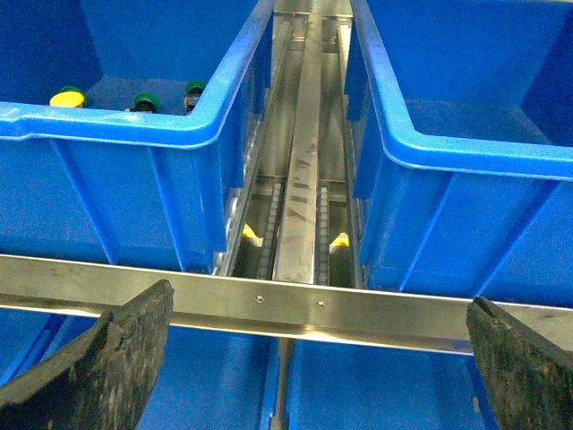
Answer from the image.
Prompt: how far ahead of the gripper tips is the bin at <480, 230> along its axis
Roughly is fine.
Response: I'd say 5 in.

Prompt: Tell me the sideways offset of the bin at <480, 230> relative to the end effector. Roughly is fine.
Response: About 5 in to the right, I think.

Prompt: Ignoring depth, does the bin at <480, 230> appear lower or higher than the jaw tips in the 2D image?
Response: In the 2D image, the bin at <480, 230> appears higher than the jaw tips.

